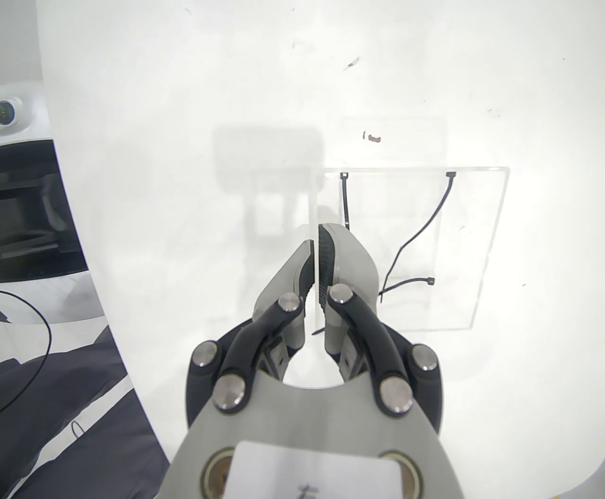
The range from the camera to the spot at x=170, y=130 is 0.136 m.
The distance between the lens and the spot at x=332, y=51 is 0.127 m.
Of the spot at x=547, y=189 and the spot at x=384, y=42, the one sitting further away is the spot at x=547, y=189.
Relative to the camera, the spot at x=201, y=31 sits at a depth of 0.122 m.
